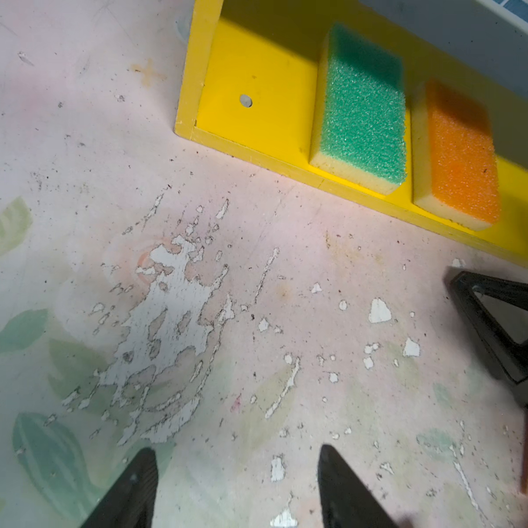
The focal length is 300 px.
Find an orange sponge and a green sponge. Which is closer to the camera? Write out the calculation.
Orange sponge: pixel (460, 150), depth ≈ 24.5 cm
Green sponge: pixel (363, 104), depth ≈ 22.1 cm
Depths: 22.1 < 24.5
Closer to the camera: green sponge
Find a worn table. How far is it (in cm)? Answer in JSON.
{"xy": [51, 182], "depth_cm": 17.3}
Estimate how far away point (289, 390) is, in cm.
18.6
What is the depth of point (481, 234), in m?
0.263
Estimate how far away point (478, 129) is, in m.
0.259
